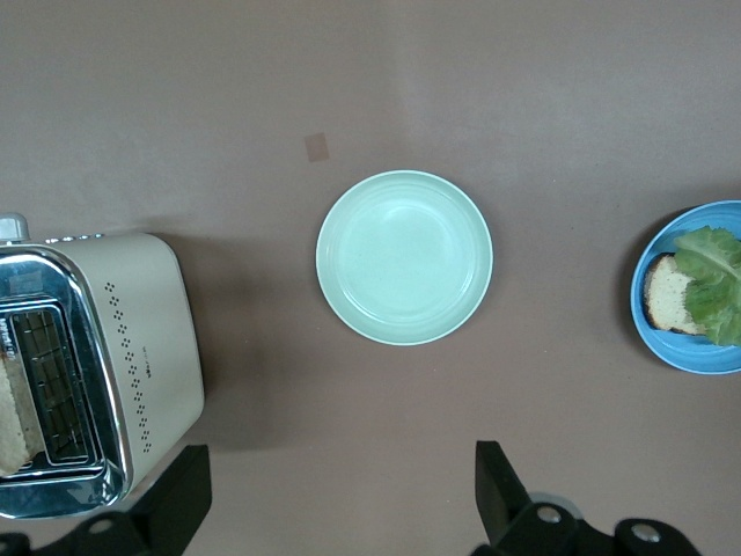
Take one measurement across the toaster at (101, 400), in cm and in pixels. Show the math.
True size: about 25.4 cm
Edge pixels: (101, 234), (101, 505)
Apparent size = 505 - 234 = 271 px
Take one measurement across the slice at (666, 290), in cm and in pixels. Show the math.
True size: about 9.1 cm
Edge pixels: (658, 256), (677, 331)
Apparent size = sqrt((677 - 658)^2 + (331 - 256)^2) = 77 px
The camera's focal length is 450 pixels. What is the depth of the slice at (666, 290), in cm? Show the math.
Depth = focal length * true size / apparent size = 450 * 9.1 / 77 = 53.2 cm
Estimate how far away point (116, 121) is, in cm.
51.8
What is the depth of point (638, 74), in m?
0.484
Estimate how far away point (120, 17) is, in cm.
49.9
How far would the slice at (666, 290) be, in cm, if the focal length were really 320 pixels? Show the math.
Depth = focal length * true size / apparent size = 320 * 9.1 / 77 = 37.8 cm
